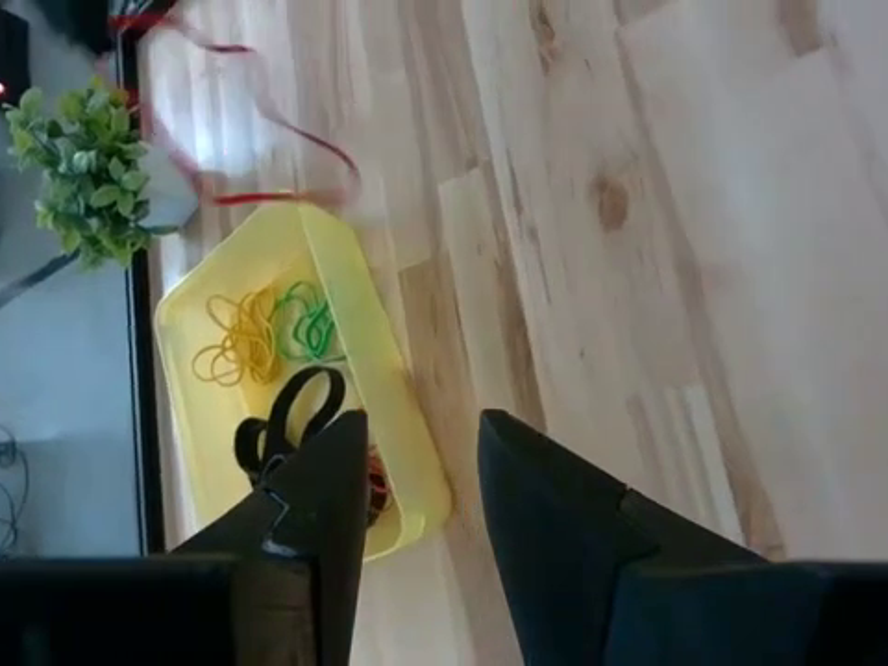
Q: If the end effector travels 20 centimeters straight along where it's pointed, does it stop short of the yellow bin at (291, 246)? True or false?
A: True
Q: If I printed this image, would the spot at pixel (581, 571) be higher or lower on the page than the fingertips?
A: Lower
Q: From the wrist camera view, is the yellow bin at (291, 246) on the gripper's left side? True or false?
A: True
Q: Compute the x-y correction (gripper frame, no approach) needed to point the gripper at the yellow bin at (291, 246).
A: 8.2 centimeters to the left, then 3.9 centimeters down
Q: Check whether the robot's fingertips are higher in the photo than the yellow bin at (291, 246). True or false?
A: False
